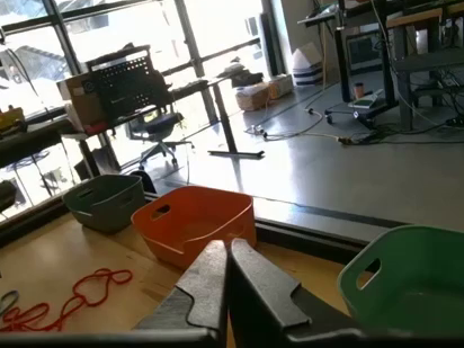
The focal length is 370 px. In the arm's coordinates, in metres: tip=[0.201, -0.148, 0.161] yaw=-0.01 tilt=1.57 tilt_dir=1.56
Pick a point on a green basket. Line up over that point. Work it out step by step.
Green basket: pixel (460, 288)
Going straight down, the gripper lands: below the picture
Error right in the picture ≈ 0.152 m
Error up in the picture ≈ 0.135 m
Picture right, in the arm's axes = (cos(yaw), sin(yaw)) = (cos(-0.01), sin(-0.01)) = (1.000, -0.010)
Picture up, in the arm's axes = (-sin(yaw), cos(yaw)) = (0.010, 1.000)
Move = error right * picture right + error up * picture up = 0.152 * (1.000, -0.010) + 0.135 * (0.010, 1.000) = (0.153, 0.133) m
Goal = tip + move = (0.201, -0.148) + (0.153, 0.133) = (0.354, -0.015) m
Length of the move = sqrt(0.153^2 + 0.133^2) = 0.203 m
Already lined up (within 0.02 m)? 0.203 >= 0.02, so no
